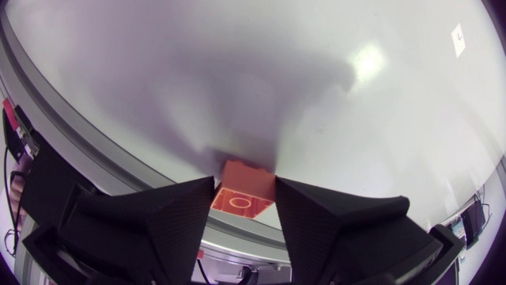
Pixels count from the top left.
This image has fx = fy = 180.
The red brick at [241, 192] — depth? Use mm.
The red brick at [241, 192] sits about 112 mm away.
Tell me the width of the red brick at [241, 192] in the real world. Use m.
Around 0.037 m, I'd say.
